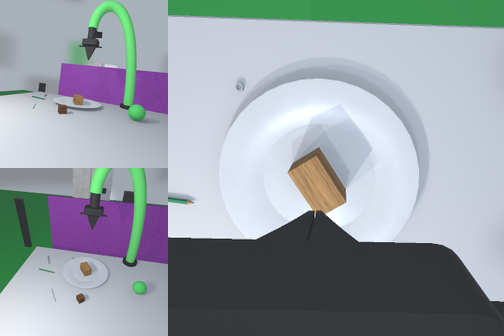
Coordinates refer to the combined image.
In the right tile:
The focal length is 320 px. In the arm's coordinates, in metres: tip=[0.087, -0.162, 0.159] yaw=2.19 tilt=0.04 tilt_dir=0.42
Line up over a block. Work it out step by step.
Block: pixel (317, 181)
Where the gripper would land: (330, 133)
Gap right in the picture ≈ -0.012 m
Gap up in the picture ≈ -0.050 m
Picture right, in the arm's axes = (cos(yaw), sin(yaw)) = (cos(2.19), sin(2.19)) = (-0.580, 0.814)
Picture up, in the arm's axes = (-sin(yaw), cos(yaw)) = (-0.814, -0.580)
Move = gap right × picture right + gap up × picture up = -0.012 × (-0.580, 0.814) + (-0.050) × (-0.814, -0.580) = (0.048, 0.019) m
Goal = tip + move = (0.087, -0.162) + (0.048, 0.019) = (0.135, -0.143) m
Length of the move = √(0.048² + 0.019²) = 0.052 m
Lined up before moving (within 0.02 m)? 0.052 ≥ 0.02, so no
